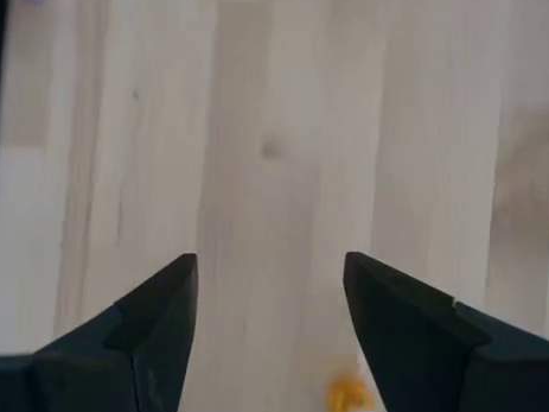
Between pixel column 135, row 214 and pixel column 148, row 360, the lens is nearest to pixel column 148, row 360.
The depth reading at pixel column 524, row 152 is 314 millimeters.
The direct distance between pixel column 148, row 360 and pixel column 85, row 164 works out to 299 millimeters.
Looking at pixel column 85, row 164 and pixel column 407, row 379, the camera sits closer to pixel column 407, row 379.
